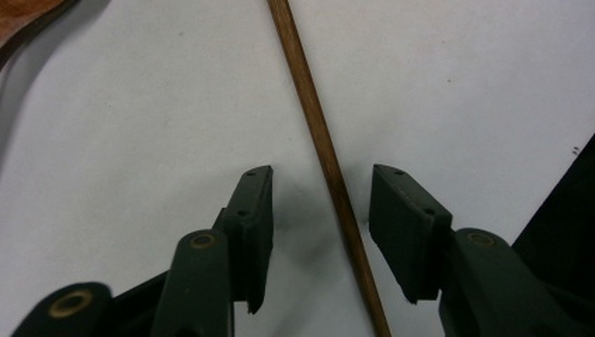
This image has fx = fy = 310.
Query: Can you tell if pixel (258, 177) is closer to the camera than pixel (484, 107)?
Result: Yes
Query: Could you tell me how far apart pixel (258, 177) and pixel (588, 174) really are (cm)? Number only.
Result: 12
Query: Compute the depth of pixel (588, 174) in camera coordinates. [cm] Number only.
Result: 11
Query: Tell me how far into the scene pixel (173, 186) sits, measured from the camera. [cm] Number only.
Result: 11
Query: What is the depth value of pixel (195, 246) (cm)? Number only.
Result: 6
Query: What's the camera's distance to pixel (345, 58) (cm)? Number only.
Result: 11
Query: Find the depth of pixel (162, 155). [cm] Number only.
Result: 11
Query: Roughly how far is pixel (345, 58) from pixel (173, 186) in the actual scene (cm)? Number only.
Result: 8
